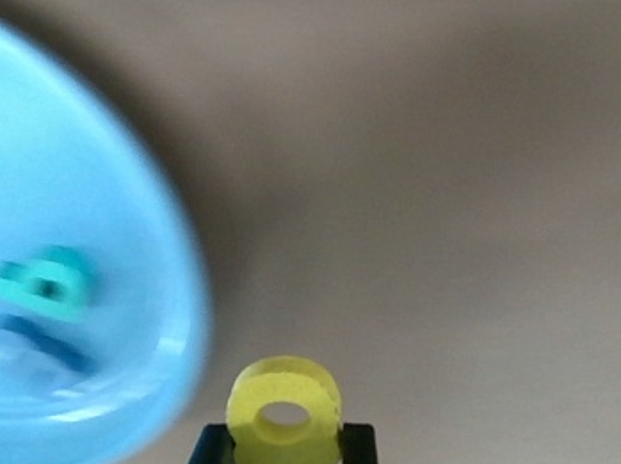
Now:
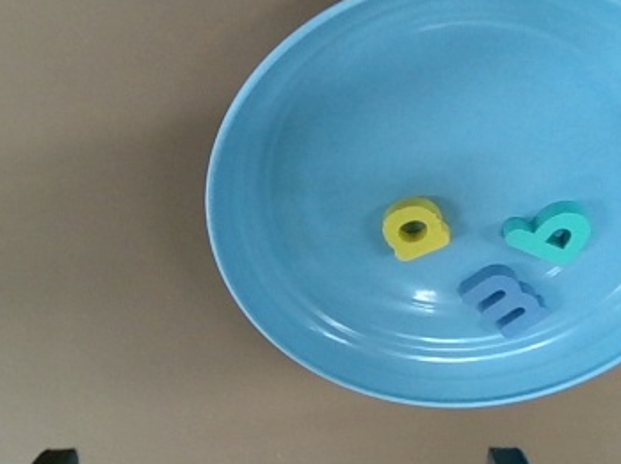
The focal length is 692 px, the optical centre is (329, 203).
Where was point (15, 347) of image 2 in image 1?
out of view
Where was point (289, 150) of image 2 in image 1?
out of view
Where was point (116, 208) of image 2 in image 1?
out of view
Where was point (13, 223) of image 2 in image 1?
out of view
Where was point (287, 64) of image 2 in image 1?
out of view
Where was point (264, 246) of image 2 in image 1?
out of view
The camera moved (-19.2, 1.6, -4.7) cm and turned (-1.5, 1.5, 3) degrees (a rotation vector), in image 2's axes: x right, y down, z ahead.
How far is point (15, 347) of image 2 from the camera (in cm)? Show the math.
Match in image 1: out of view, so can't triangulate
Depth by eye ≈ 34.3 cm
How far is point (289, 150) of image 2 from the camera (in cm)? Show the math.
Match in image 1: out of view, so can't triangulate
Depth by eye ≈ 26.6 cm
